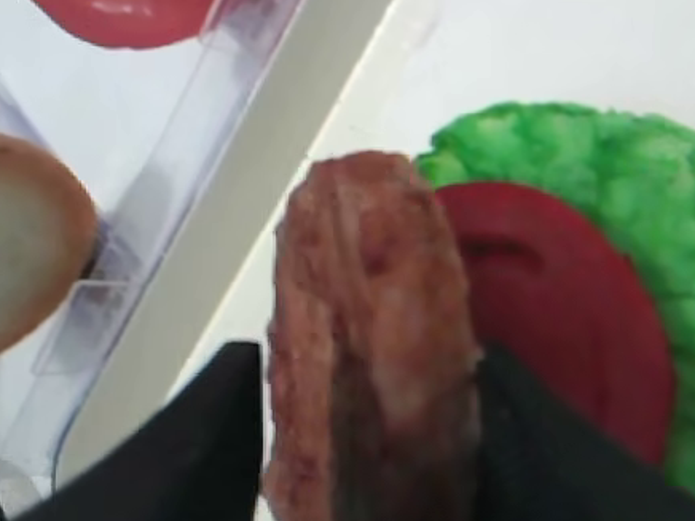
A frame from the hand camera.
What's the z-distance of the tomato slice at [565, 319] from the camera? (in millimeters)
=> About 145 millimeters
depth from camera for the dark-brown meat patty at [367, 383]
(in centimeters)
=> About 10.2 centimeters
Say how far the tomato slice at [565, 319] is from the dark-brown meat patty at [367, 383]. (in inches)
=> About 2.3 inches
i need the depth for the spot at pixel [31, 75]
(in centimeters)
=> About 35.8 centimeters
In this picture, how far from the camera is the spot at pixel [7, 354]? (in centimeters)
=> About 34.9 centimeters
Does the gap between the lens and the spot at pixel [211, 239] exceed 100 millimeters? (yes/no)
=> Yes
